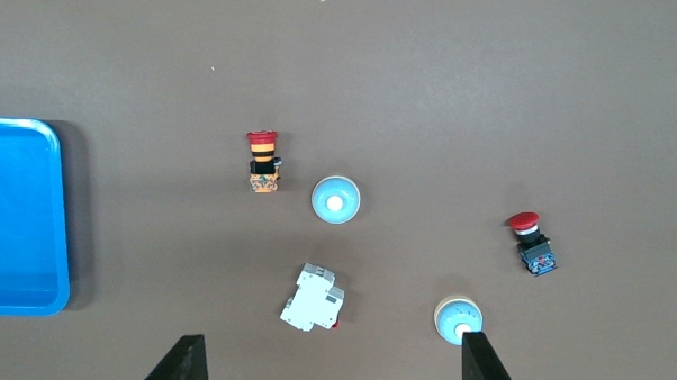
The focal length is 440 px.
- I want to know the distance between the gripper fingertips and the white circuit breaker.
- Estimated at 418 mm.
